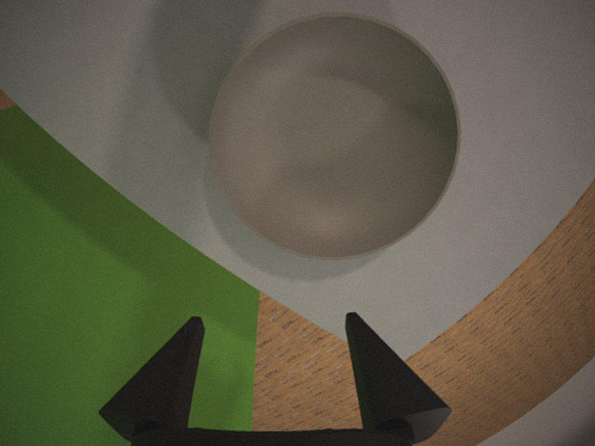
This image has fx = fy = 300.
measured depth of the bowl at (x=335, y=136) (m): 0.23
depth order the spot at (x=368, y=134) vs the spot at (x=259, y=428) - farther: spot at (x=259, y=428)
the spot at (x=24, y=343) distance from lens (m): 0.31
